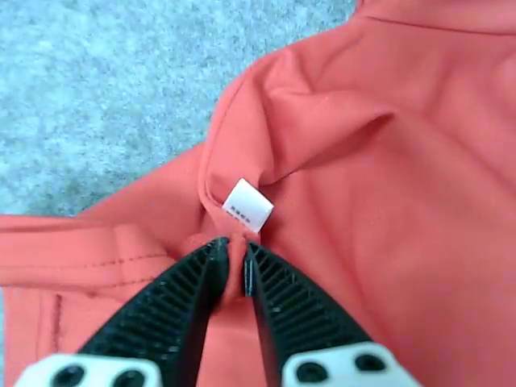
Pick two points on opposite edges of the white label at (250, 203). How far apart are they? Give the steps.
Actual size ~ 1.3 cm
Opposite edges: (238, 219), (260, 192)
Size in pixels = sqrt((260 - 238)**2 + (219 - 192)**2) = 35 px
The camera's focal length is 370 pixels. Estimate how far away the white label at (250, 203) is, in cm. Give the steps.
Distance = focal length * actual size / size in pixels = 370 * 1.3 / 35 = 13.7 cm
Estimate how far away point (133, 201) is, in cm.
13.5
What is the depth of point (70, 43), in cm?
13.7
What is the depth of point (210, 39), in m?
0.139
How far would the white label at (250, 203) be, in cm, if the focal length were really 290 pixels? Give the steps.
Distance = focal length * actual size / size in pixels = 290 * 1.3 / 35 = 10.8 cm
